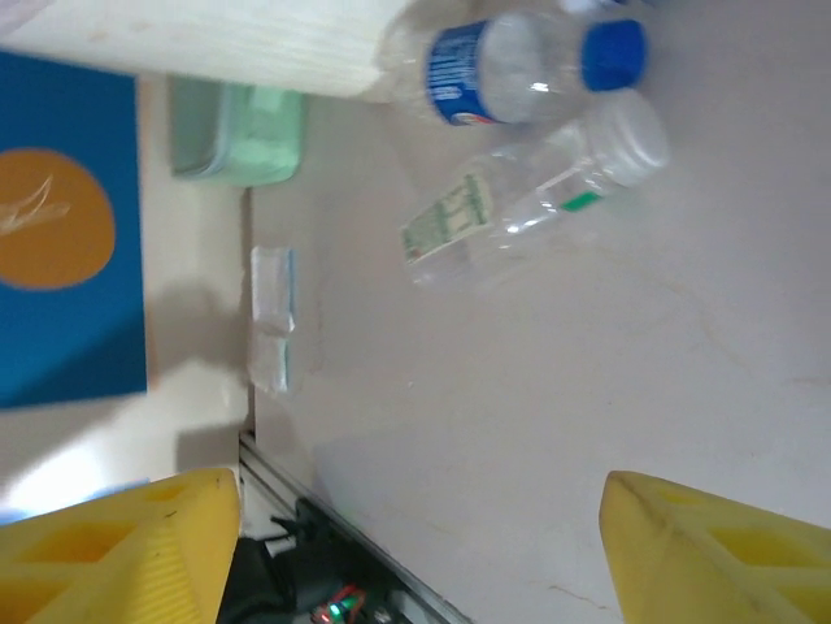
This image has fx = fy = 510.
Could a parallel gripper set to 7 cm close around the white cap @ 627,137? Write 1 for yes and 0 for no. 1
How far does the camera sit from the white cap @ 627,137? 21.8 cm.
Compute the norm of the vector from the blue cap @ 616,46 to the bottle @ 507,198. 8.3 cm.
